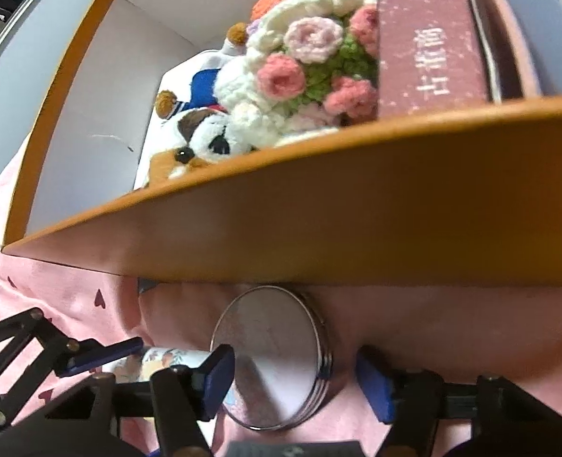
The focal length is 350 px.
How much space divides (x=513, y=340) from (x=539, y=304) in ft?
0.06

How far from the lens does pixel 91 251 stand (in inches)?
4.87

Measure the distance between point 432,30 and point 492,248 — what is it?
50mm

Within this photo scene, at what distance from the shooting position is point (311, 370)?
5.34 inches

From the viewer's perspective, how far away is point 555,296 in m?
0.10

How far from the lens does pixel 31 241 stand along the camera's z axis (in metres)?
0.11

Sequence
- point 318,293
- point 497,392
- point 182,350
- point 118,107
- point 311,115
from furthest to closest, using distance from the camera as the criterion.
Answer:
1. point 118,107
2. point 182,350
3. point 318,293
4. point 311,115
5. point 497,392

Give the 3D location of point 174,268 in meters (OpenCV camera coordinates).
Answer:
(-0.048, 0.017, 0.153)

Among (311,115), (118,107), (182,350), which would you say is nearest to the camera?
(311,115)

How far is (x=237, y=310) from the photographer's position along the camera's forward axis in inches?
6.75

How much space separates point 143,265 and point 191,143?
0.06 metres

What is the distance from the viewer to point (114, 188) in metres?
0.22

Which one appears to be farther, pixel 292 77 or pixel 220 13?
pixel 220 13

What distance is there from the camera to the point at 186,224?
76 mm

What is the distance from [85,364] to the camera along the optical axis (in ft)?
0.56

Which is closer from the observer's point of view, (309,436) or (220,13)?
(309,436)

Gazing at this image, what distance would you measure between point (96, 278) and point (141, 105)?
13.3 cm

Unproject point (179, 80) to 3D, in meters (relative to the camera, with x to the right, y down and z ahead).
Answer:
(-0.074, -0.110, 0.236)

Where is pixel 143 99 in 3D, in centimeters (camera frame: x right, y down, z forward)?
(-10.4, -10.0, 24.3)

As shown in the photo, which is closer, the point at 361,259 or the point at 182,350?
the point at 361,259

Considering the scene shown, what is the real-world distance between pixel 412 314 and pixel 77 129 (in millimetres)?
222

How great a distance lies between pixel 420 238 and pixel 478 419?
0.04 m

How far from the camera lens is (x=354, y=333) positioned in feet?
0.45
